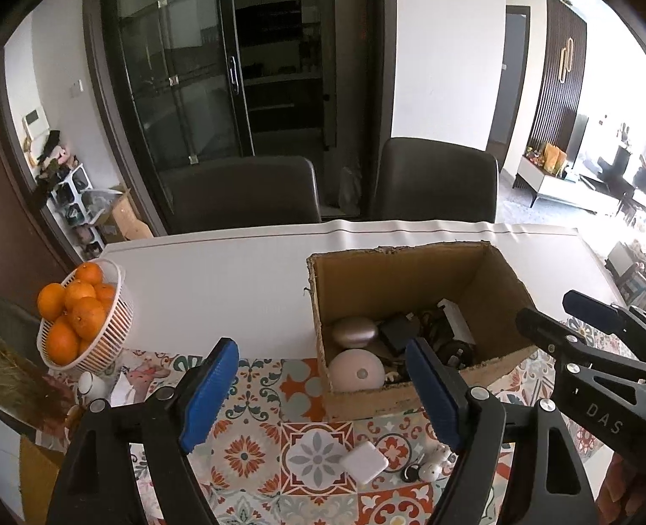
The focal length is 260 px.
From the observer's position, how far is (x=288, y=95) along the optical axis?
8.317ft

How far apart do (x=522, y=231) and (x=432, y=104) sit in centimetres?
88.1

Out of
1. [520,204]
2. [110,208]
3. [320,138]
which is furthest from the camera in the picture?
[320,138]

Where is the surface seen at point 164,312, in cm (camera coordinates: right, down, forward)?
(-28.9, 8.9, 40.5)

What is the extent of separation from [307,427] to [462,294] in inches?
11.38

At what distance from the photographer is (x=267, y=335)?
0.376 m

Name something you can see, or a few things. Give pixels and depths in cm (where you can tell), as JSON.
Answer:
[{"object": "white square charger", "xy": [364, 462], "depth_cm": 22.5}, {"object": "small white figurine", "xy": [431, 468], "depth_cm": 21.2}, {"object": "small white cup", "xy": [90, 386]}, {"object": "open cardboard box", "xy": [380, 403], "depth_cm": 21.0}, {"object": "beige oval case", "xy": [355, 330], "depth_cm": 32.9}]

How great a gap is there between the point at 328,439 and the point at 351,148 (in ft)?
4.967

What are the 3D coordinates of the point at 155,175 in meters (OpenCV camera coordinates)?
(-1.061, -0.567, 1.348)

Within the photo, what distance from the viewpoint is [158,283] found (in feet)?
1.487

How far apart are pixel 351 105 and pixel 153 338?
1425 mm

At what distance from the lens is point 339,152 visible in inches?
58.73

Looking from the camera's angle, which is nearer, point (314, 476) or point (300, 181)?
point (314, 476)

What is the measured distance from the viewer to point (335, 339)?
332mm

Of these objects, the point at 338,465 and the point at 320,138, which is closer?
the point at 338,465

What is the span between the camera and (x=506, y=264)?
25.8 centimetres

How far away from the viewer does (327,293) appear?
0.315 m

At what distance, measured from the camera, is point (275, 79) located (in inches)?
93.39
